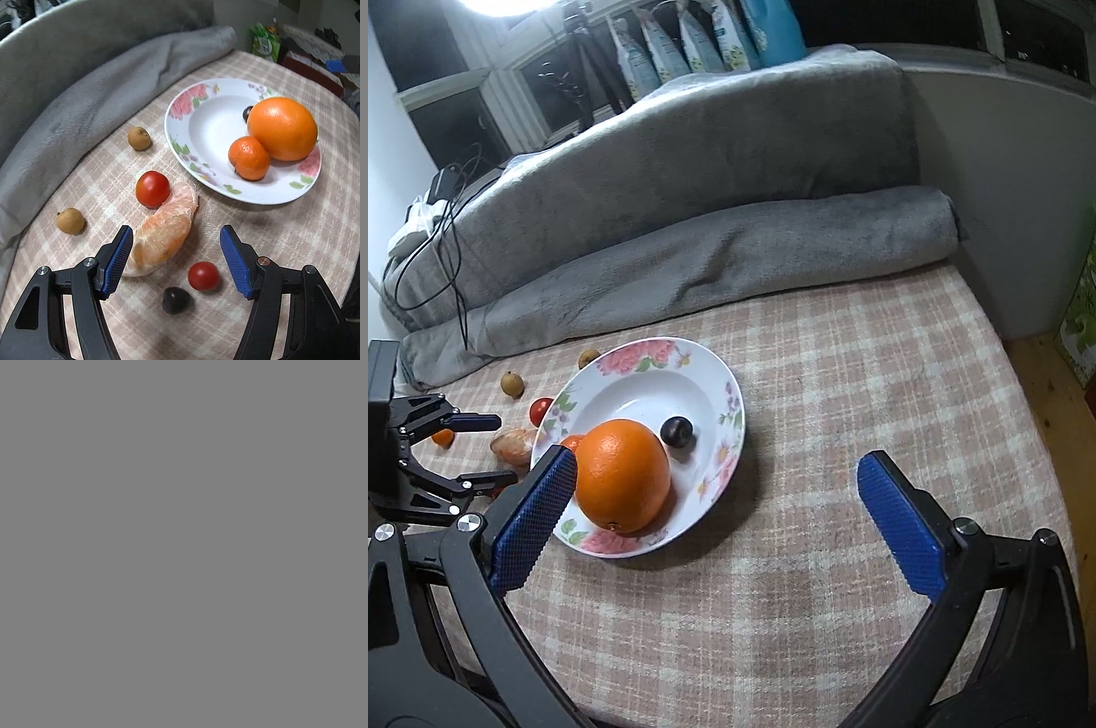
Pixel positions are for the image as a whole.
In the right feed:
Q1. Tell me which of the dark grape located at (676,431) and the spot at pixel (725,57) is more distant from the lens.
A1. The spot at pixel (725,57).

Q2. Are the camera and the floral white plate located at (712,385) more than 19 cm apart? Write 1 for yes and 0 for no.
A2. 1

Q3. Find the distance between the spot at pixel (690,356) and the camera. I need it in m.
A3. 0.266 m.

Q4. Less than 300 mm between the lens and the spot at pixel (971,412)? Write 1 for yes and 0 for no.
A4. 1

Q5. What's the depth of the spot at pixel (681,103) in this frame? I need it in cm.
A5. 23.5 cm.

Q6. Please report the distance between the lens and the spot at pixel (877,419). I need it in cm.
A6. 22.0 cm.

